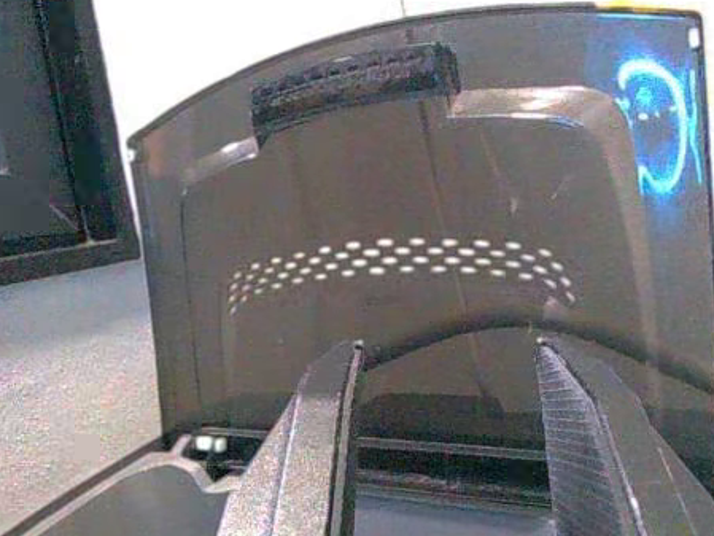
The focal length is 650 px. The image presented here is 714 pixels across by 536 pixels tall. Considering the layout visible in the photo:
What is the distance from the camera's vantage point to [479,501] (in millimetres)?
397

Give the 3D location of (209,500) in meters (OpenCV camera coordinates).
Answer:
(-0.113, 0.178, 0.498)

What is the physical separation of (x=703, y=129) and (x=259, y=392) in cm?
35.9

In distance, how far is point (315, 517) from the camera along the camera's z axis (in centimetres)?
7.1

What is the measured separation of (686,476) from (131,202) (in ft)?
2.44

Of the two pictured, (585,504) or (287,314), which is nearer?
(585,504)

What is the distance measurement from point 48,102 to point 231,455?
1.411 ft

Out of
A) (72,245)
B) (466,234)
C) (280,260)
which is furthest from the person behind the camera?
(72,245)

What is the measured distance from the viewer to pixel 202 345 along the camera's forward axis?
0.54m

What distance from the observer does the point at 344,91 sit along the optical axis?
0.44 meters

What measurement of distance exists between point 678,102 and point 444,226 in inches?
5.94

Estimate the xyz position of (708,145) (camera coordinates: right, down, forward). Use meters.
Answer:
(0.187, -0.065, 0.335)

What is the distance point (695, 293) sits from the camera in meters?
0.34

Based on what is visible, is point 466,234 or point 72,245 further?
point 72,245

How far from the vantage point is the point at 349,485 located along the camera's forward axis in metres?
0.08

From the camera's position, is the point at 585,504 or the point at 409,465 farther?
the point at 409,465

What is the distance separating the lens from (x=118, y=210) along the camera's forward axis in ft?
2.40

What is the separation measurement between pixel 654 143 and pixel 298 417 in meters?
0.32

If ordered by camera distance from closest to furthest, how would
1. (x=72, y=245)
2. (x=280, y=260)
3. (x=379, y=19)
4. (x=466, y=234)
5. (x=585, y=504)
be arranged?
(x=585, y=504) < (x=466, y=234) < (x=280, y=260) < (x=379, y=19) < (x=72, y=245)

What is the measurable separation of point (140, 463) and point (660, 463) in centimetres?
50.8

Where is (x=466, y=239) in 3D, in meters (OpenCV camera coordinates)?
(0.070, -0.018, 0.407)

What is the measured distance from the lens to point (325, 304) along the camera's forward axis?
0.47 m

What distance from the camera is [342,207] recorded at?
451 millimetres
